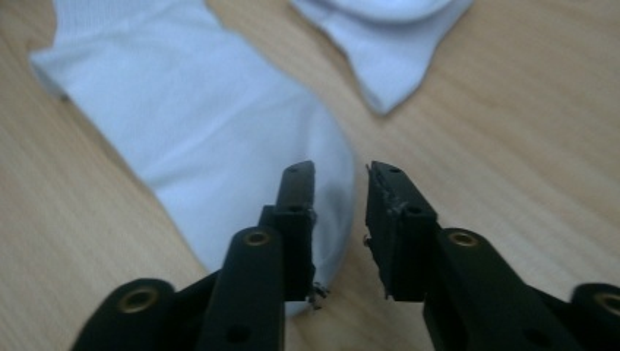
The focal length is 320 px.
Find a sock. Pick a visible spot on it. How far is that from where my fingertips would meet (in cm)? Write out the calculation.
Where the fingertips would meet: at (334, 193), depth ~ 11.2 cm
Sock: at (208, 120), depth ~ 14.4 cm
Forward = object depth - fingertip depth = 14.4 - 11.2 = 3.2 cm
Right of the fingertips ~ -5.5 cm
Down from the fingertips ~ -3.1 cm
Total distance = sqrt(forward**2 + right**2 + down**2) = sqrt(3.2**2 + (-5.5)**2 + (-3.1)**2) = 7.1 cm
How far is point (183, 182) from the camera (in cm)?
13.5
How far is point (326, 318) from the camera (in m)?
0.12
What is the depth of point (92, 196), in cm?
13.7
